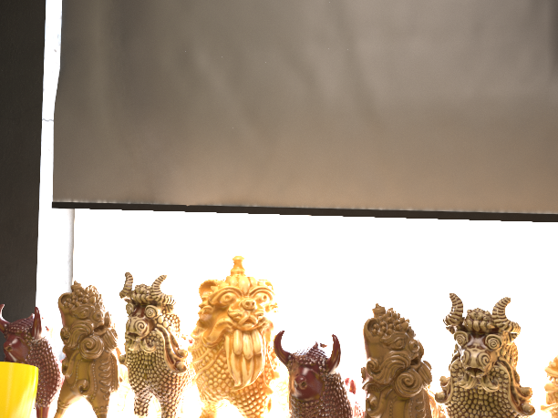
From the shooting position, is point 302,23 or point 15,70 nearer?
point 302,23

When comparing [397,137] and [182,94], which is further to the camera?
[182,94]

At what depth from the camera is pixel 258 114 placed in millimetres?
3213

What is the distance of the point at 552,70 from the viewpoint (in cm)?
285

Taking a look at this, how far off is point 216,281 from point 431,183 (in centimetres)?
92

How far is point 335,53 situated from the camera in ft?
10.2

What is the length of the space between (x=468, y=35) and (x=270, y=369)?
1385 millimetres

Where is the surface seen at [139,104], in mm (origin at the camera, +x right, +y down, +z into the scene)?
(-598, -447, 3394)

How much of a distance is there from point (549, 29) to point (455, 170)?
59cm

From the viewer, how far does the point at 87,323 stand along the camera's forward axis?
108 inches

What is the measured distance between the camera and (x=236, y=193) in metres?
3.27

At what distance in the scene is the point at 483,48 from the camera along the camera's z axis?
292cm

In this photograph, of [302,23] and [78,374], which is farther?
[302,23]

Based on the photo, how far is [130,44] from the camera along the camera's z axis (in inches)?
134

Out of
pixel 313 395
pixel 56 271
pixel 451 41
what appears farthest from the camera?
pixel 56 271

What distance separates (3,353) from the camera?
3668 mm

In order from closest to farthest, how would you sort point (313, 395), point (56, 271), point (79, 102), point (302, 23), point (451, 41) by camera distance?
point (313, 395) → point (451, 41) → point (302, 23) → point (79, 102) → point (56, 271)

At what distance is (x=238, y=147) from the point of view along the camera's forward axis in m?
3.24

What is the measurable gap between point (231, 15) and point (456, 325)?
5.24 ft

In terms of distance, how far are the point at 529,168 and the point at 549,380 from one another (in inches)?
33.8

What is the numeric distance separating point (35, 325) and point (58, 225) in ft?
3.41

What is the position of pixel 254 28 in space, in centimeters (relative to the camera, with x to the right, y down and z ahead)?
(-10, -73, 323)

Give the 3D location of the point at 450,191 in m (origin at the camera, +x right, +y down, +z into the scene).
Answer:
(0.62, -0.07, 2.97)
